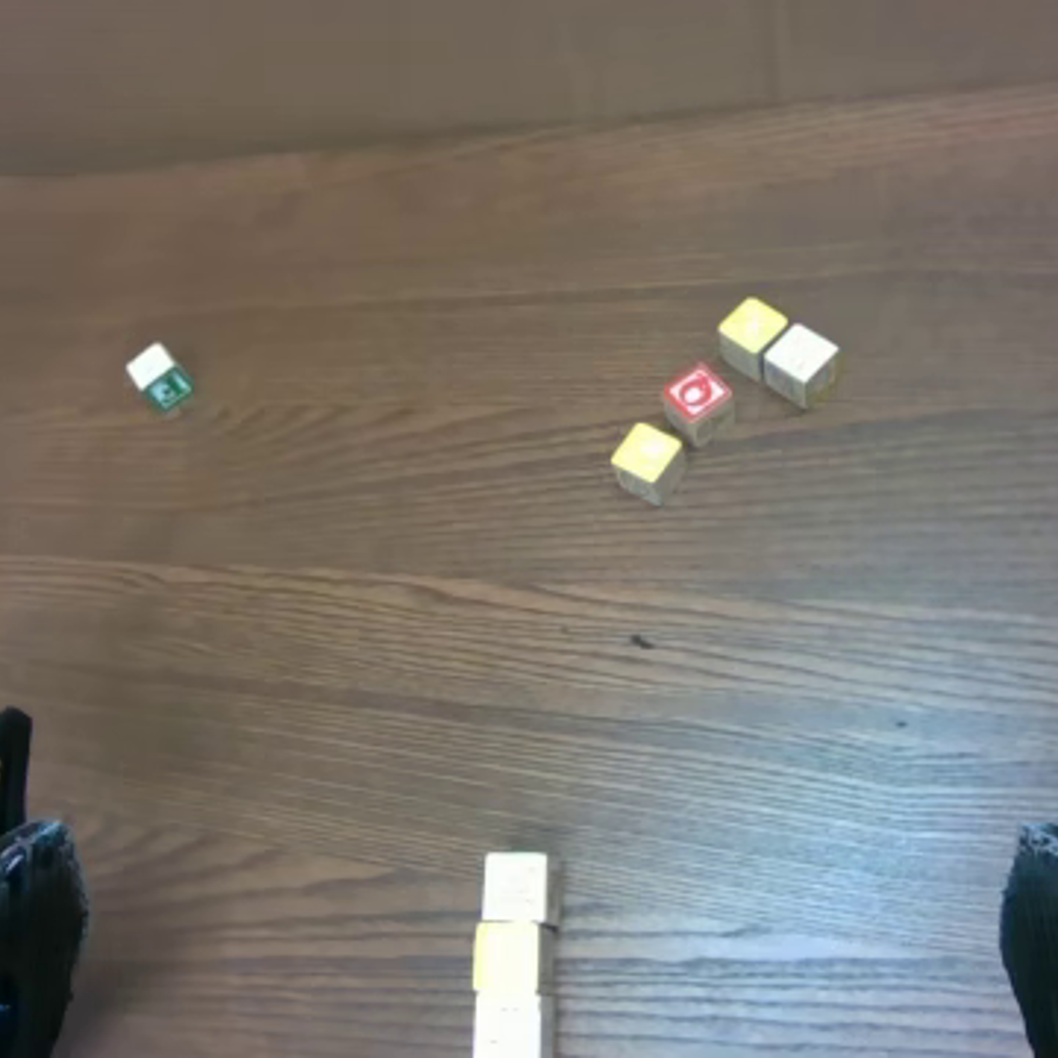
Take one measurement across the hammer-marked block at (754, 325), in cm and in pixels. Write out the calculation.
Real size ≈ 4.0 cm
Endpoints: (734, 366), (766, 303)
Size in the image = √((766 − 734)² + (366 − 303)²) = 71 px
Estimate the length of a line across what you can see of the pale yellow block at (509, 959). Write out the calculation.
Real size ≈ 3.5 cm
Endpoints: (474, 959), (551, 959)
Size in the image = 551 − 474 = 77 px
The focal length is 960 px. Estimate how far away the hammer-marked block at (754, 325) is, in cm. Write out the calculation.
Distance from the camera = focal length × real size ÷ size in the image = 960 × 4.0 ÷ 71 = 54.1 cm
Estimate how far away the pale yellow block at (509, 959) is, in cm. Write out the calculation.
Distance from the camera = focal length × real size ÷ size in the image = 960 × 3.5 ÷ 77 = 43.6 cm
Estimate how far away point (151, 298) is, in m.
0.749
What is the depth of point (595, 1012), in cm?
44.0
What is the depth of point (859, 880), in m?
0.435
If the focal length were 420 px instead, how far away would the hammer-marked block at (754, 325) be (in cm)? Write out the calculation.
Distance from the camera = focal length × real size ÷ size in the image = 420 × 4.0 ÷ 71 = 23.7 cm
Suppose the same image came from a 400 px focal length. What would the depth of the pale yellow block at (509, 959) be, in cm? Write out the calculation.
Distance from the camera = focal length × real size ÷ size in the image = 400 × 3.5 ÷ 77 = 18.2 cm
